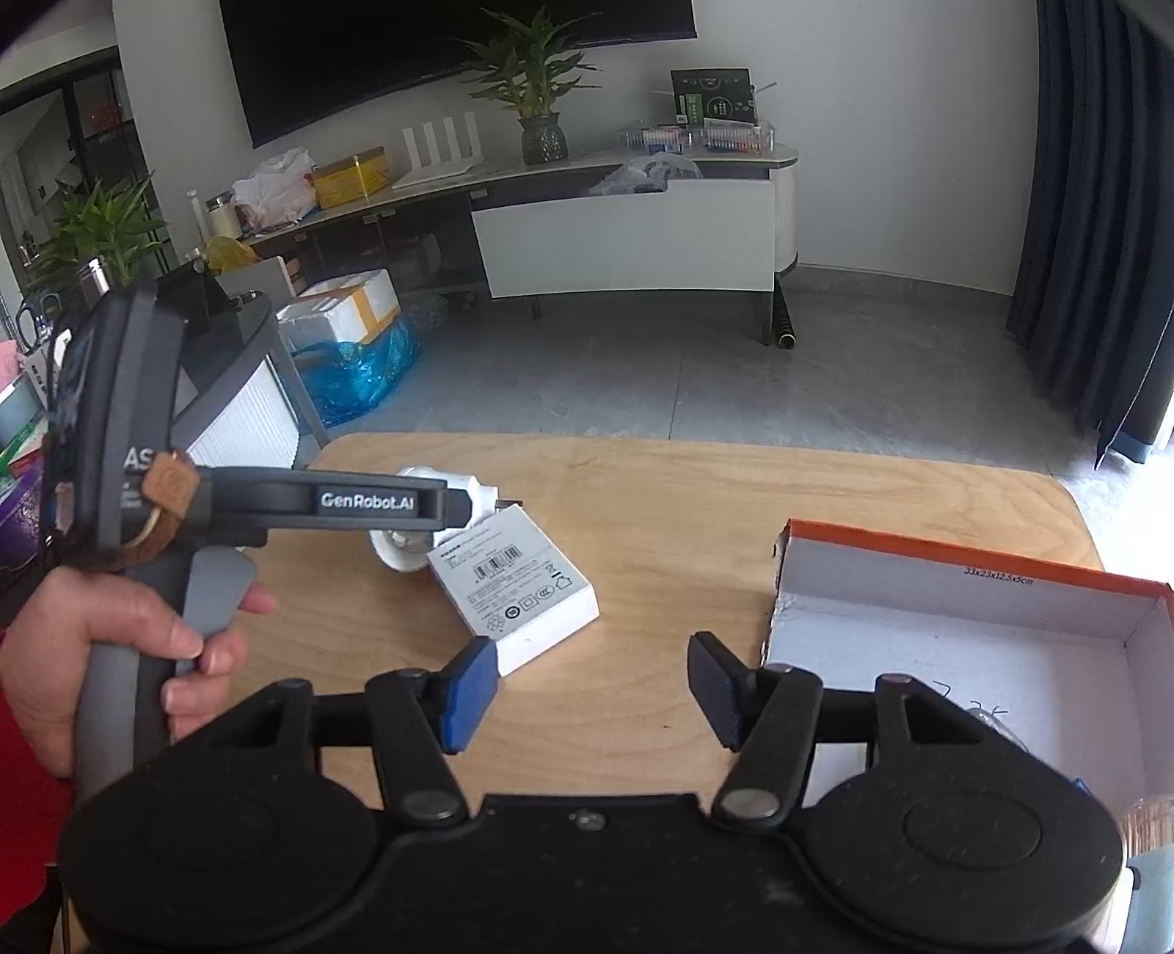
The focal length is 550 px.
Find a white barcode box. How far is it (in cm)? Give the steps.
Position in the image: (511, 584)
Edges: (463, 617), (562, 554)
Size in pixels = √((562 − 463)² + (617 − 554)²) = 117 px
Physical size ≈ 5.8 cm
Distance = focal length × physical size ÷ size in pixels = 550 × 5.8 ÷ 117 = 27.3 cm
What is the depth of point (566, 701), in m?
0.24
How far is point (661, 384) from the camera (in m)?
1.14
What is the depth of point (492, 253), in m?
1.06
